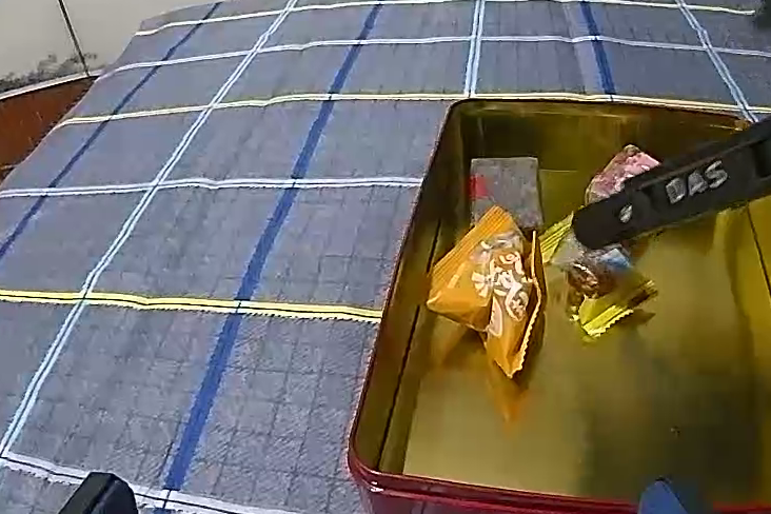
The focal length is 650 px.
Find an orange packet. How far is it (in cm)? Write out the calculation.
Location: (483, 283)
Opposite edges: (468, 328), (536, 249)
Size in pixels = sqrt((536 - 468)^2 + (328 - 249)^2) = 104 px
Real size: about 4.6 cm
Distance = focal length * real size / size in pixels = 650 * 4.6 / 104 = 28.7 cm
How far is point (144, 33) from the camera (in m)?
0.687
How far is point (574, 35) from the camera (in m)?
0.517
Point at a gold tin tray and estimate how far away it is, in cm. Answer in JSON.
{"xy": [717, 389], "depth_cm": 25.6}
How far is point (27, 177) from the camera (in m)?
0.471
